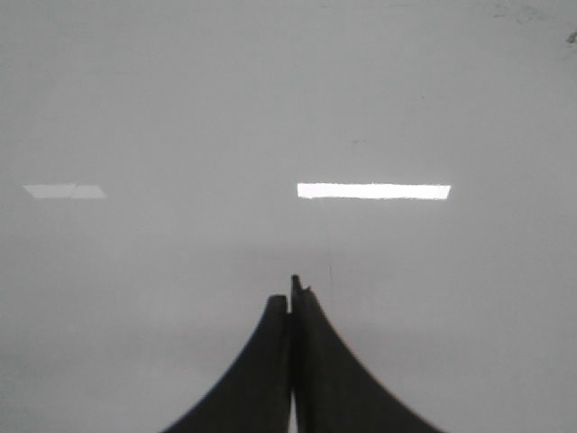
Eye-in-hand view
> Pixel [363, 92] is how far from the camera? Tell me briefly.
Seen from the camera, pixel [363, 92] lies at a depth of 31.9 centimeters.
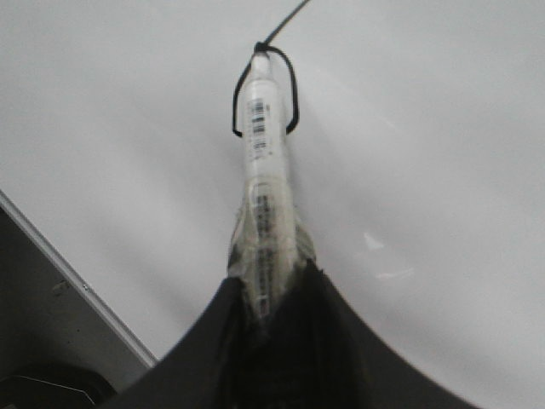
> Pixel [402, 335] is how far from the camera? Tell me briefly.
Seen from the camera, pixel [402, 335] lies at a depth of 20.7 centimeters.
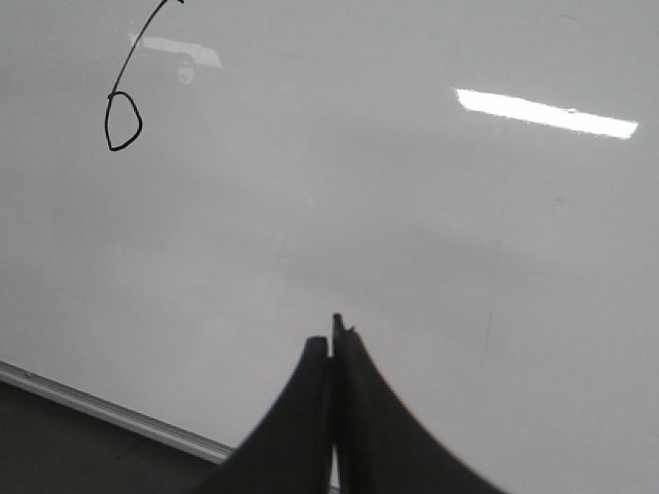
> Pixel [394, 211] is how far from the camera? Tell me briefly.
Seen from the camera, pixel [394, 211] lies at a depth of 32.8 centimeters.
